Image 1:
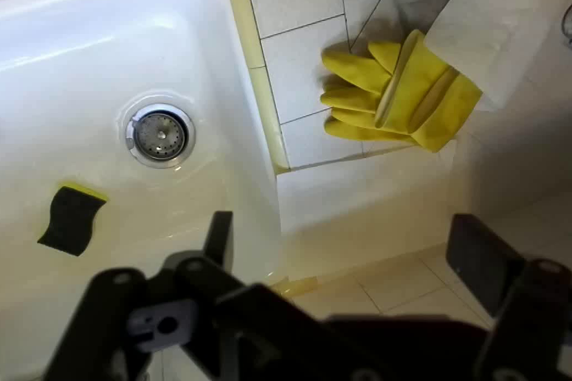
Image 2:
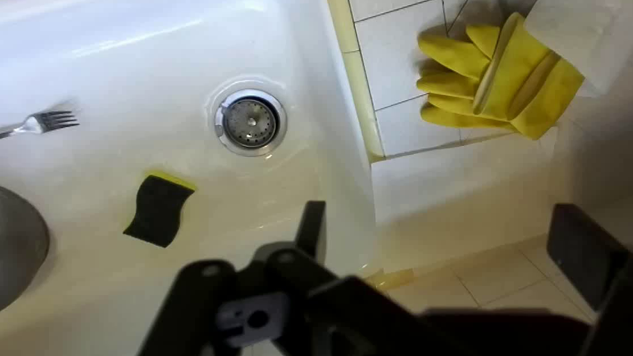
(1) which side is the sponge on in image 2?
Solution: left
